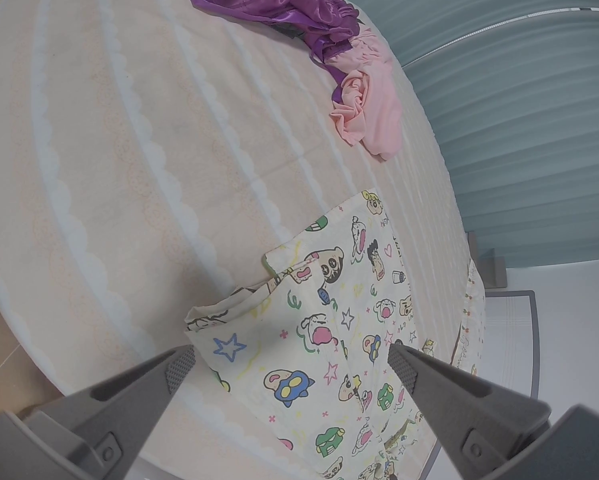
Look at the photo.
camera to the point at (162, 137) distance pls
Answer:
About 5.5 in.
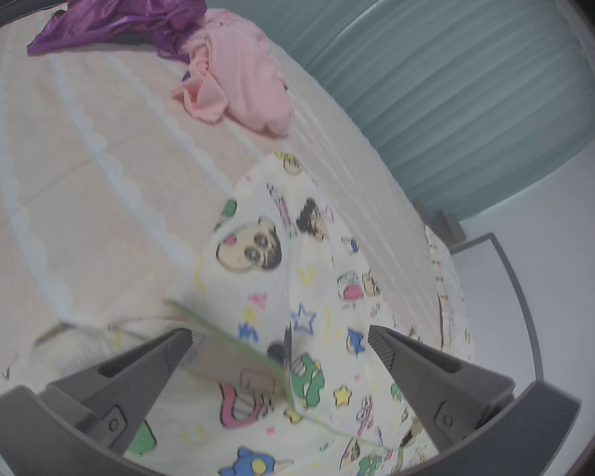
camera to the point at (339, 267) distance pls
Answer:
About 8.7 in.
